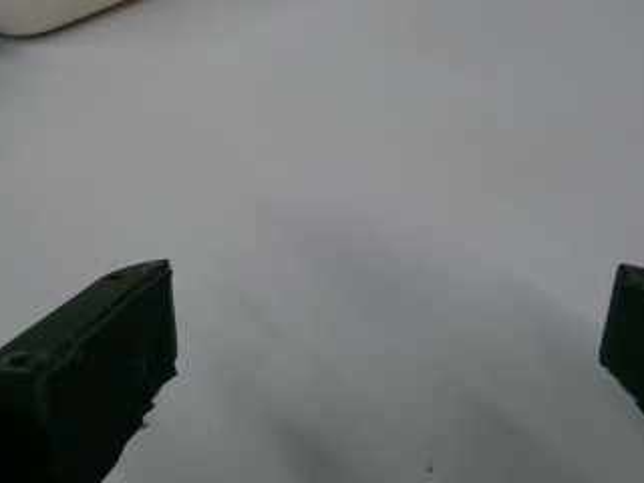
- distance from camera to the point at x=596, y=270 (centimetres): 14
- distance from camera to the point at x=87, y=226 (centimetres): 18
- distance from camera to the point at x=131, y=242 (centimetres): 17
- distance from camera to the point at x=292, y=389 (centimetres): 13
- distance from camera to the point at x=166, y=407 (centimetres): 13
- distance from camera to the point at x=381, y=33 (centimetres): 25
